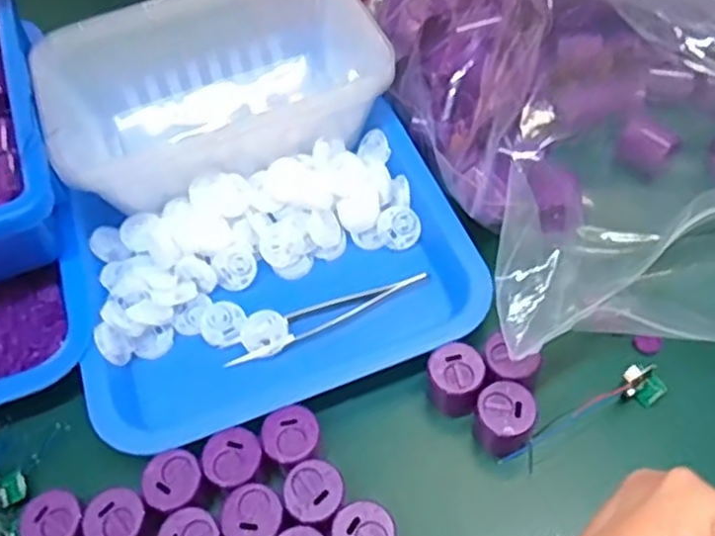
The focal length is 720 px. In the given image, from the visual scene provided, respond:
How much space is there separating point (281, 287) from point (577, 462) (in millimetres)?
191

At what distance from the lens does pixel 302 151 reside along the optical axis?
1.485ft

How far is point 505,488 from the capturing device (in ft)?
1.21

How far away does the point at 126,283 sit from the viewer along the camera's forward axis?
1.394 ft

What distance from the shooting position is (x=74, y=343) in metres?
0.40

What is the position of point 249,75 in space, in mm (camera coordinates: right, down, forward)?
(-81, -144, 531)

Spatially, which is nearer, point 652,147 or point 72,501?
point 72,501

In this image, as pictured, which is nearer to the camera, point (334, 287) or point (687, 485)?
point (687, 485)

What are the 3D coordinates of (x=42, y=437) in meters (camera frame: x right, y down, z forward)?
(-0.168, 0.090, 0.388)

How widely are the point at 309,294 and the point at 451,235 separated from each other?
94mm

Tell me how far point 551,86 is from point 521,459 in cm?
23.9

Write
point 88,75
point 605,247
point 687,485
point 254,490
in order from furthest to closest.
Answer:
1. point 88,75
2. point 605,247
3. point 254,490
4. point 687,485

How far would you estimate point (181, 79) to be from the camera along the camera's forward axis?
516mm

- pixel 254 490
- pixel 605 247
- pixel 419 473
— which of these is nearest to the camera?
pixel 254 490

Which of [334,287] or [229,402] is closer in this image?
[229,402]

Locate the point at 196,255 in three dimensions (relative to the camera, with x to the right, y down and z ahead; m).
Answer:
(-0.096, -0.007, 0.429)

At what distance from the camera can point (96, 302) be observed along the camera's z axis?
41.8cm

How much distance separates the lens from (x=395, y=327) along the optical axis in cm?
41.9

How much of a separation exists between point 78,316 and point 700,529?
324 millimetres

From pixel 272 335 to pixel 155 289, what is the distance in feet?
0.25

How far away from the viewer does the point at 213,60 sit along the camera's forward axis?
0.52 m

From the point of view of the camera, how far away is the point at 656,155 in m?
0.46

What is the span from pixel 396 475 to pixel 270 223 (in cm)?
17.2
